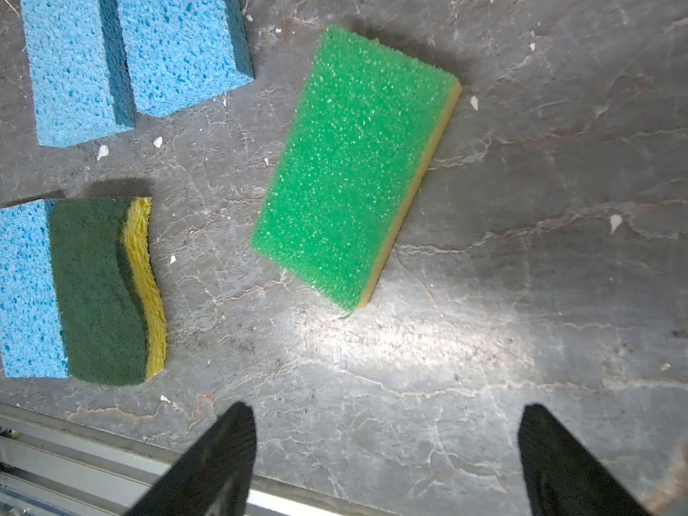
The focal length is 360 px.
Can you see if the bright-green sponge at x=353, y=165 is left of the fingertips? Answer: yes
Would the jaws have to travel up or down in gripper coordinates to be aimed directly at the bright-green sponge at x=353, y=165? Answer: up
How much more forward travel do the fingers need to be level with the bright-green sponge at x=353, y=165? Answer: 10.0 cm
